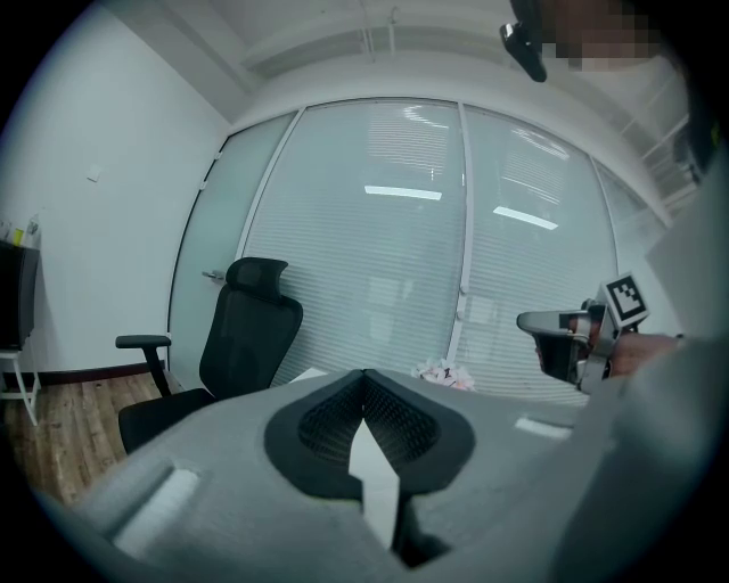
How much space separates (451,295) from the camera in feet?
2.08

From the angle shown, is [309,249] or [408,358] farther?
[309,249]

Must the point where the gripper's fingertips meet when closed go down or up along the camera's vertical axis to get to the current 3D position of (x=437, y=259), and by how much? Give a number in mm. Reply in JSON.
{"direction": "up", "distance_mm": 172}

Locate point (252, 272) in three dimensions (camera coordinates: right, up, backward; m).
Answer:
(-0.469, 0.066, -0.650)

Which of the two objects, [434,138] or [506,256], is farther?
[434,138]

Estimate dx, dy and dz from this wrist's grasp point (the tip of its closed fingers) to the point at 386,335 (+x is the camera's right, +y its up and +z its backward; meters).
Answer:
(0.084, -0.134, -0.558)

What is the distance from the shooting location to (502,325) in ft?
1.90

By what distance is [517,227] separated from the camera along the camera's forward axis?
0.59m

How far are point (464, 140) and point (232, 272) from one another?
1.33 meters

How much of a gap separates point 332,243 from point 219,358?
0.73 meters

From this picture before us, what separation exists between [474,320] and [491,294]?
0.424 ft

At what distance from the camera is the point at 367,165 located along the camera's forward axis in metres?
0.75

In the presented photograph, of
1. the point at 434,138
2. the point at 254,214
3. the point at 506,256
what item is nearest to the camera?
the point at 506,256

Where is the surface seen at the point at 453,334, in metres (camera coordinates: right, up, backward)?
(0.338, -0.172, -0.590)

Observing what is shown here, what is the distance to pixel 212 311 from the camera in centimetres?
86.4

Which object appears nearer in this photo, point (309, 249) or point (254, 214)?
point (309, 249)

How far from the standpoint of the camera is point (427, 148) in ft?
2.30

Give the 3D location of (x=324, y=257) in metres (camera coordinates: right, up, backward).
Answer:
(-0.176, 0.136, -0.747)

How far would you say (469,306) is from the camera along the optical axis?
61.2 cm

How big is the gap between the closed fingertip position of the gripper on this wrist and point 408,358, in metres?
0.60

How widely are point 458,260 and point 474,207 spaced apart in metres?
0.26

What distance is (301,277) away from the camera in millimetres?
760

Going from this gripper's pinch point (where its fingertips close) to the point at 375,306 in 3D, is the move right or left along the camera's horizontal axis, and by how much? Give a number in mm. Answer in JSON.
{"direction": "right", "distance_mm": 39}

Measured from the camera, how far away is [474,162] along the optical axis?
65.1cm

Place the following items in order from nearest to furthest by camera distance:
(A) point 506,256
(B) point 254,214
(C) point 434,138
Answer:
(A) point 506,256
(C) point 434,138
(B) point 254,214

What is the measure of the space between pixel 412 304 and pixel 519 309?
0.47 metres

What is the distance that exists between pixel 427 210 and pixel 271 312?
0.77 metres
